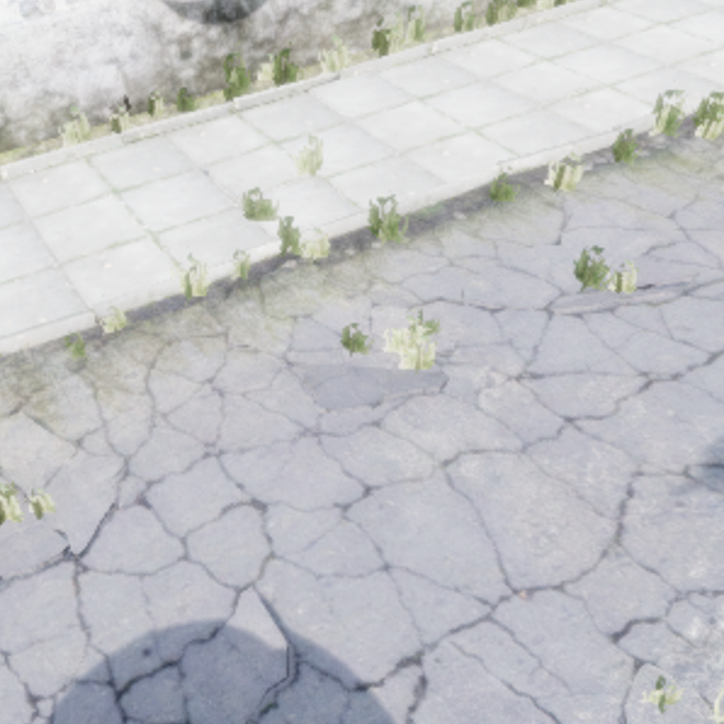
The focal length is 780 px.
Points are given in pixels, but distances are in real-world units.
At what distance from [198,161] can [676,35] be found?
6.79 meters

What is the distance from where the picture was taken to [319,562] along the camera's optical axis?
16.2 feet

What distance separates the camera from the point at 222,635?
4412 mm

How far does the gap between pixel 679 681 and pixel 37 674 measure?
357 cm

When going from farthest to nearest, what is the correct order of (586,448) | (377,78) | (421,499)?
(377,78), (586,448), (421,499)

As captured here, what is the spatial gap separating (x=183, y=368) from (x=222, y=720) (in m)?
2.98

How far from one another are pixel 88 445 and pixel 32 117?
5.31 meters

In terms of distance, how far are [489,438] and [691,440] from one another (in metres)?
1.35

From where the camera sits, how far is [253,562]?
16.0 ft

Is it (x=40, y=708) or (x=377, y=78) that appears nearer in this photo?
(x=40, y=708)

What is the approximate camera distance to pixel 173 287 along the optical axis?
22.6 ft

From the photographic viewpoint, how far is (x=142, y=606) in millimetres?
4548

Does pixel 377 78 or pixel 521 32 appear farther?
pixel 521 32

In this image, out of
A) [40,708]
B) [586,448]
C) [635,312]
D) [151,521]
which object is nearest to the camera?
[40,708]

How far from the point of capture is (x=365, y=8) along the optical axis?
11.0 m

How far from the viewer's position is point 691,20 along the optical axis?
1214 centimetres

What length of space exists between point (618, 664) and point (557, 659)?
0.32 m

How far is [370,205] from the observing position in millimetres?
7601

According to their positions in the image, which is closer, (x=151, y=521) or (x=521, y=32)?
(x=151, y=521)

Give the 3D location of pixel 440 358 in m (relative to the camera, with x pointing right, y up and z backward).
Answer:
(0.57, 0.00, -6.51)

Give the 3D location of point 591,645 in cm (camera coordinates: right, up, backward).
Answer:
(126, -163, -469)

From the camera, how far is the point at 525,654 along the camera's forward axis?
15.1 feet

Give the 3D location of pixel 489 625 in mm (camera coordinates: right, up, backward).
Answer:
(710, -1563, -4712)
